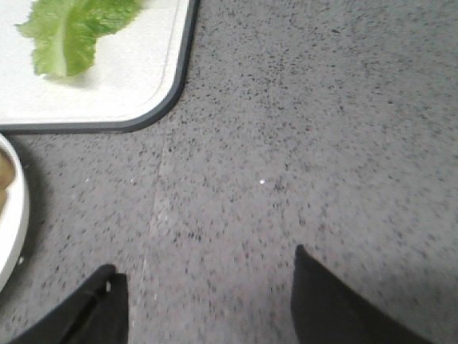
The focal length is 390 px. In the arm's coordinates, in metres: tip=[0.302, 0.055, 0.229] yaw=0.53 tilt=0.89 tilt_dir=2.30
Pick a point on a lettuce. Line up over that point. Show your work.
Lettuce: pixel (64, 28)
Spot straight below the gripper: (261, 341)
Error right in the image ≈ -0.136 m
Error up in the image ≈ 0.244 m
Image right, in the arm's axes = (cos(yaw), sin(yaw)) = (cos(0.53), sin(0.53)) = (0.863, 0.506)
Image up, in the arm's axes = (-sin(yaw), cos(yaw)) = (-0.506, 0.863)
Move = error right × image right + error up × image up = -0.136 × (0.863, 0.506) + 0.244 × (-0.506, 0.863) = (-0.241, 0.142) m
Target = tip + move = (0.302, 0.055) + (-0.241, 0.142) = (0.061, 0.197) m
Length of the move = √((-0.241)² + 0.142²) = 0.280 m
Lined up before the move (within 0.02 m)? 0.280 ≥ 0.02, so no
